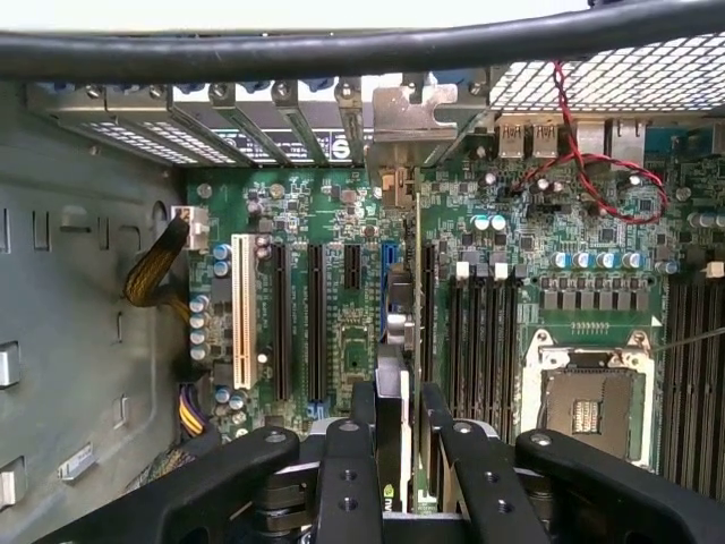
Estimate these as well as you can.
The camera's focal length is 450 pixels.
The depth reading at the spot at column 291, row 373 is 26 cm.
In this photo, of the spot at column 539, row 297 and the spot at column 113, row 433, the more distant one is the spot at column 539, row 297.
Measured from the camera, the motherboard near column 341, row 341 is 26 cm away.
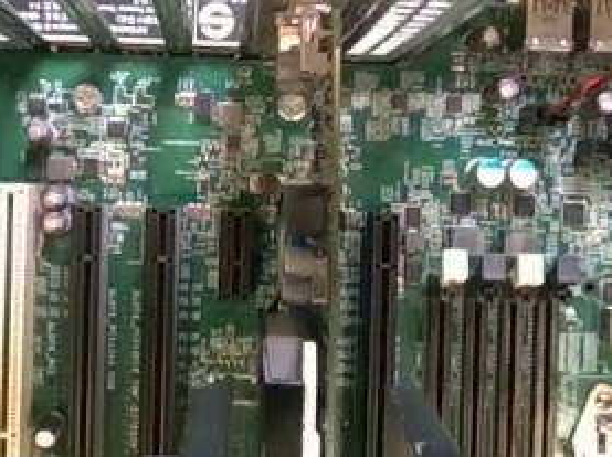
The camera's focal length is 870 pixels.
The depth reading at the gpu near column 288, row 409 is 17 cm.
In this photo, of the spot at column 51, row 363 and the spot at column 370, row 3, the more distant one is the spot at column 51, row 363.
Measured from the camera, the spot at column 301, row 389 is 17 cm away.
